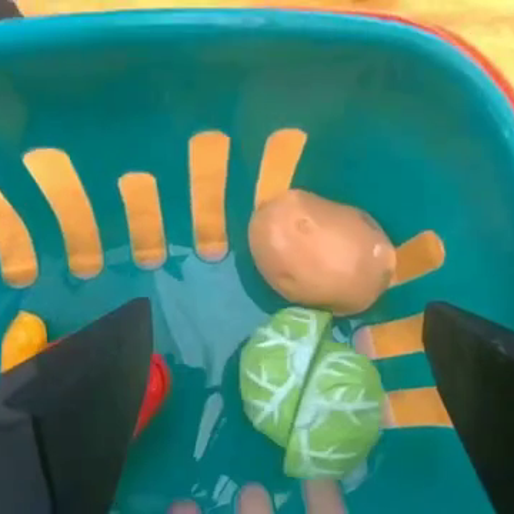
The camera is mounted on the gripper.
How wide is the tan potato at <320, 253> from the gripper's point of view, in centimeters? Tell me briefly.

Width-wise, the tan potato at <320, 253> comes in at 4.2 cm.

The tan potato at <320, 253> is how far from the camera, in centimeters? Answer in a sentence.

The z-distance from the camera to the tan potato at <320, 253> is 17.3 cm.

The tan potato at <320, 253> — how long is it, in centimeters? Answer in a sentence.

The true length of the tan potato at <320, 253>, not its pixel size, is 6.1 cm.

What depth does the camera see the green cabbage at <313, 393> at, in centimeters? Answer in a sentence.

In this image, the depth of the green cabbage at <313, 393> is roughly 16.1 cm.

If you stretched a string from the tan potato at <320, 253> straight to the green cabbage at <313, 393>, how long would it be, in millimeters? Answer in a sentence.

A string stretched from the tan potato at <320, 253> to the green cabbage at <313, 393> would measure 50 mm.

